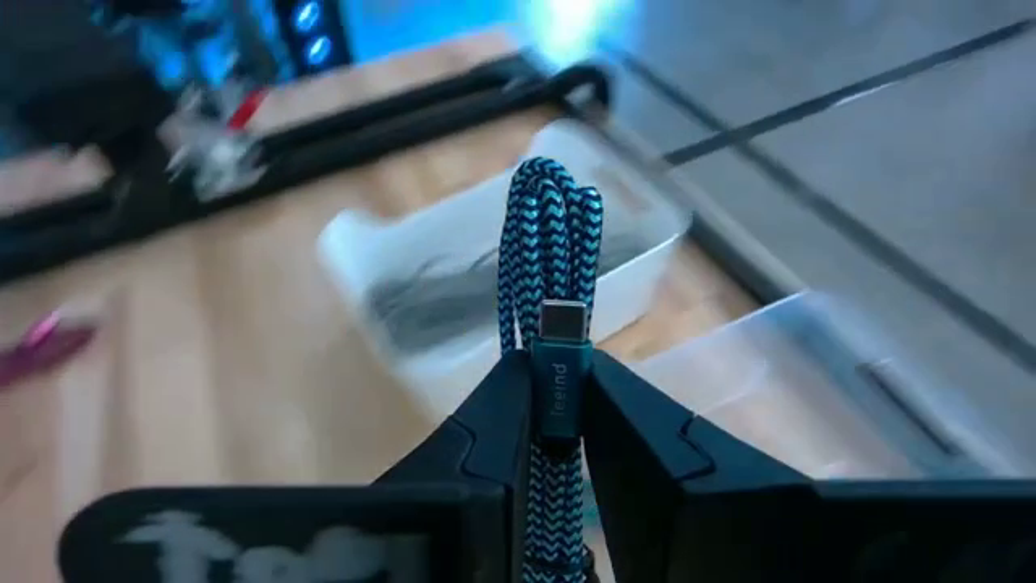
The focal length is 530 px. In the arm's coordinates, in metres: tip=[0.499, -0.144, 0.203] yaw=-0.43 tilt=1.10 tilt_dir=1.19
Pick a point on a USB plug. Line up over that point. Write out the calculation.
USB plug: pixel (560, 326)
Spot straight below the gripper: (566, 378)
Offset right in the picture ≈ -0.001 m
Offset up in the picture ≈ -0.002 m
Picture right, in the arm's axes = (cos(yaw), sin(yaw)) = (cos(-0.43), sin(-0.43)) = (0.909, -0.417)
Picture up, in the arm's axes = (-sin(yaw), cos(yaw)) = (0.417, 0.909)
Move = offset right × picture right + offset up × picture up = -0.001 × (0.909, -0.417) + (-0.002) × (0.417, 0.909) = (-0.002, -0.001) m
New position = tip + move = (0.499, -0.144) + (-0.002, -0.001) = (0.497, -0.145) m
Distance to move = √((-0.002)² + (-0.001)²) = 0.002 m
Lined up before moving (within 0.02 m)? 0.002 < 0.02, so yes
